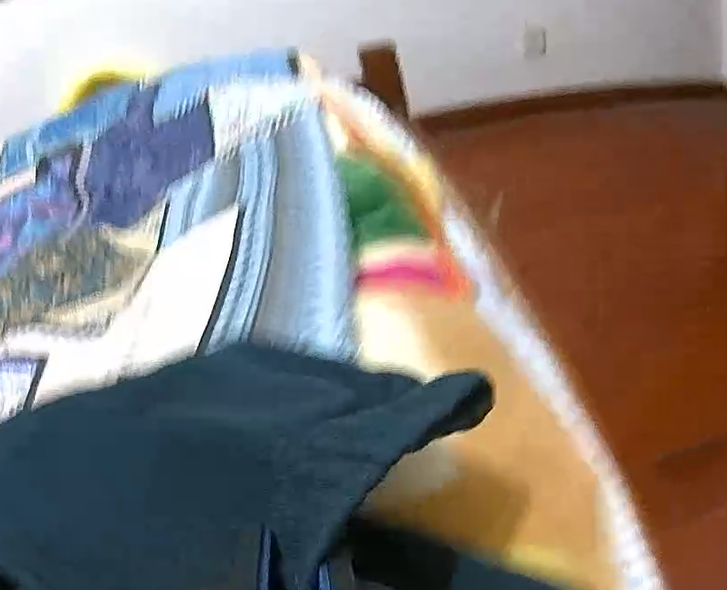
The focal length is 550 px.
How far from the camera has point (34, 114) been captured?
1369 millimetres

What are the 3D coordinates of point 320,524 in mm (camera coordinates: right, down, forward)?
(-8, 48, 108)

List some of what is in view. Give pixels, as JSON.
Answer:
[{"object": "teal pants", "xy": [88, 496]}]

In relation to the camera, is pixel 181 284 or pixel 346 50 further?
pixel 346 50

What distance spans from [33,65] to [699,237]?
1812 mm

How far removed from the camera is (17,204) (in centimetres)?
68.7

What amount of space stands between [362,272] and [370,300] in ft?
0.153

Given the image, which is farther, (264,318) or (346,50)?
(346,50)

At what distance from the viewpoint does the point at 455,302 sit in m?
0.332

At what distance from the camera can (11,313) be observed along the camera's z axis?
0.429 metres

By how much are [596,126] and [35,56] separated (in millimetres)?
1692

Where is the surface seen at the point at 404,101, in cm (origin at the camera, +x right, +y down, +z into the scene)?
(8.6, -37.5, 101.8)

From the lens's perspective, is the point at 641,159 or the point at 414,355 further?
the point at 641,159

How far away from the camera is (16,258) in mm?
497

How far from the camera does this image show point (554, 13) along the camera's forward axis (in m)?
1.512

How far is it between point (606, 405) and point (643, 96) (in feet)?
4.533

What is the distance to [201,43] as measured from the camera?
1.389m

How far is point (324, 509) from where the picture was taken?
111 mm
